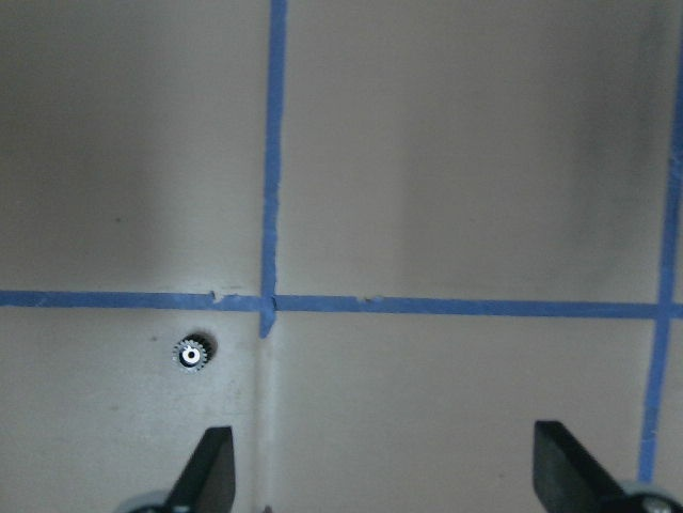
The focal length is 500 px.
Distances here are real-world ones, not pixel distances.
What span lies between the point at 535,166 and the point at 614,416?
0.167 metres

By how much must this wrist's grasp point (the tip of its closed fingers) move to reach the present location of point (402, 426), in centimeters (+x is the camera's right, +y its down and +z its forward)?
(2.6, 5.1, 15.6)

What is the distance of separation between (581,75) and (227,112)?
212 millimetres

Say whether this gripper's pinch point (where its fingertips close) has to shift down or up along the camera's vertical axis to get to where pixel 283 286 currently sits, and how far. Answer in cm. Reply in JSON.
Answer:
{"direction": "up", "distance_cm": 3.9}

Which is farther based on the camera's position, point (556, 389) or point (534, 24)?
point (556, 389)

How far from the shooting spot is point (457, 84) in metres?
0.296

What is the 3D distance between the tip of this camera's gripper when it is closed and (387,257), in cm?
15.7

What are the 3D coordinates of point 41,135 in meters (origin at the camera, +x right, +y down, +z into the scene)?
(-0.183, -0.073, 0.298)

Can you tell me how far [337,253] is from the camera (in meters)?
0.305

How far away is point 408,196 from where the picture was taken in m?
0.302

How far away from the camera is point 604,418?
12.43 inches

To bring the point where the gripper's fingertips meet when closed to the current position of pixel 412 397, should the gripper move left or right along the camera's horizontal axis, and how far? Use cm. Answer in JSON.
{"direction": "right", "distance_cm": 3.2}

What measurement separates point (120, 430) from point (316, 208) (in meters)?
0.188

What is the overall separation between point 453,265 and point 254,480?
18.6cm

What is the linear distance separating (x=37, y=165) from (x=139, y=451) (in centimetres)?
18.9

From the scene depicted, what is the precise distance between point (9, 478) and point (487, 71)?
39.5cm

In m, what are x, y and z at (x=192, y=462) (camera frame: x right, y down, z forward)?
(-0.038, 0.051, 0.124)

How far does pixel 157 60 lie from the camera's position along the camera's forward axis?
0.966 ft

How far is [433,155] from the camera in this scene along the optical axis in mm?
300

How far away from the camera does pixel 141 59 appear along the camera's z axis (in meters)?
0.294

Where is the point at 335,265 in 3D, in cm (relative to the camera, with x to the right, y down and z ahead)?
(-0.5, 0.6, 30.6)

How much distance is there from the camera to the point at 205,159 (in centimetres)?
30.0

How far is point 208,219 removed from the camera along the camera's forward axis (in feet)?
0.994
